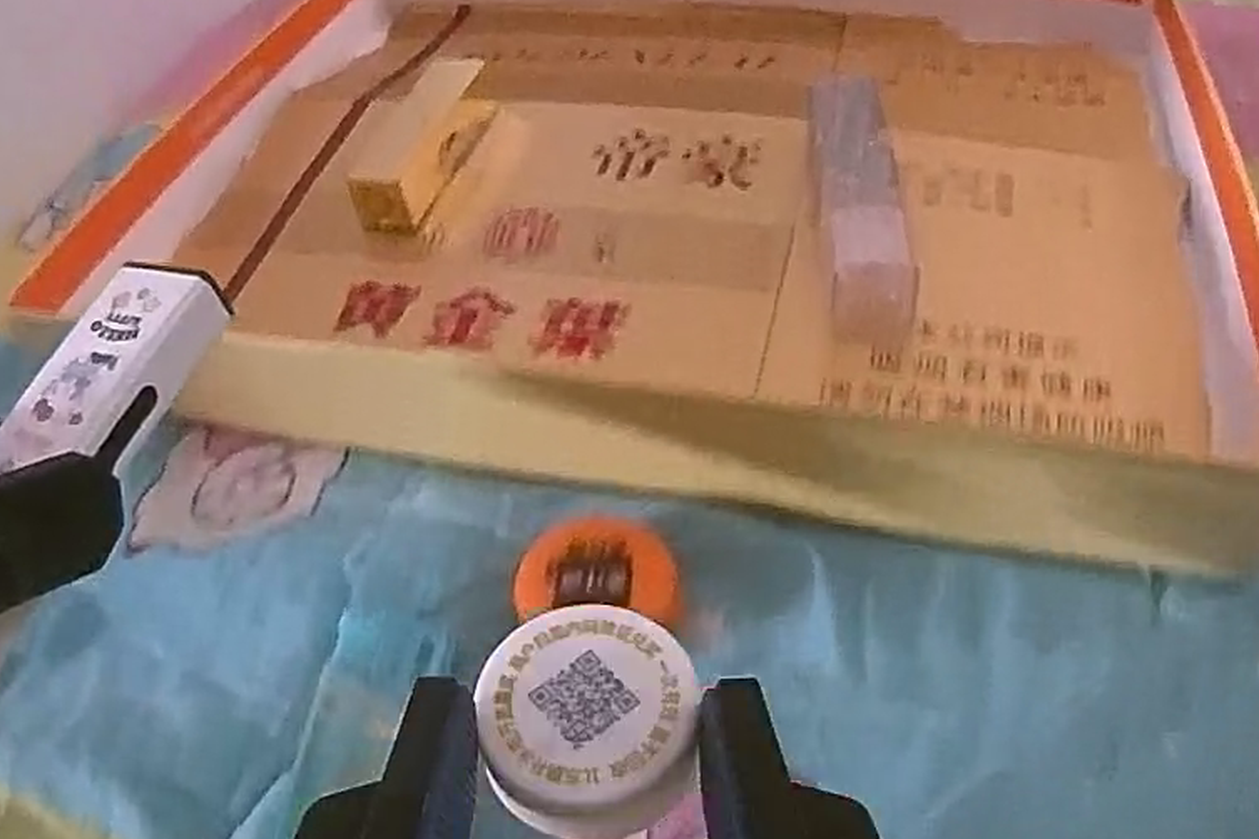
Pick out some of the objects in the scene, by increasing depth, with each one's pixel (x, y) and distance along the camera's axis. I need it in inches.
orange round cap: [602, 559]; 7.4 in
yellow small box: [407, 152]; 10.8 in

